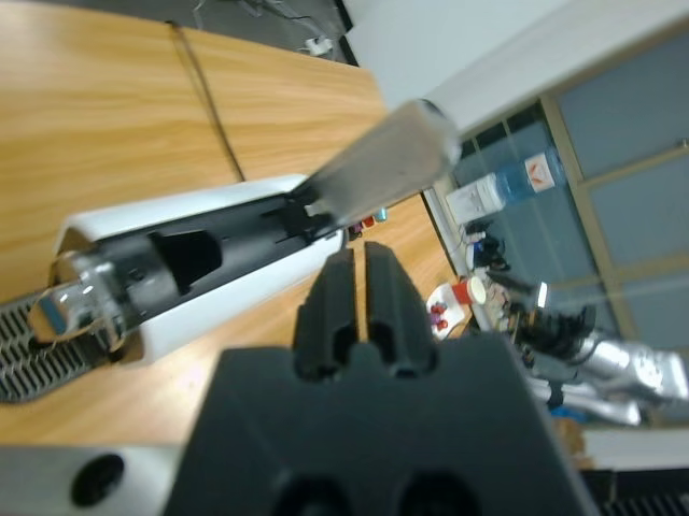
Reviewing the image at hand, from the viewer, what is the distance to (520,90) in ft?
7.369

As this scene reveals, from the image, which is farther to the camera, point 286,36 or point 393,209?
point 286,36

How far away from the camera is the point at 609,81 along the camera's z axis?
217.6cm

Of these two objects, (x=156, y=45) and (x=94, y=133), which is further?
(x=156, y=45)

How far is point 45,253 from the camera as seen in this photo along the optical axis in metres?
0.311

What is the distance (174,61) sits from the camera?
1.517ft

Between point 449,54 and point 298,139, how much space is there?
2.268 meters

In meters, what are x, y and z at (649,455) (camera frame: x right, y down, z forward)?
(2.426, 1.439, 2.513)

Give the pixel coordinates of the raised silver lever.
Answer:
(382,166)

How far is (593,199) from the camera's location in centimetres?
251.8

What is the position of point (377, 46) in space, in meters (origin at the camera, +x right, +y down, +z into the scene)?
(0.201, -1.820, 2.494)

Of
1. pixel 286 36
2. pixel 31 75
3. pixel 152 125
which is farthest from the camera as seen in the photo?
pixel 286 36

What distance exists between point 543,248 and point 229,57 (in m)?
3.012

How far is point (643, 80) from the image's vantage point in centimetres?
208.1

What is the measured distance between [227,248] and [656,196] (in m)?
3.192

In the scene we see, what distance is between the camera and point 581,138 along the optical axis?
2.393 metres

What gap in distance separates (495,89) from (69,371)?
2805mm

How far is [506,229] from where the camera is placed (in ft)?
9.652
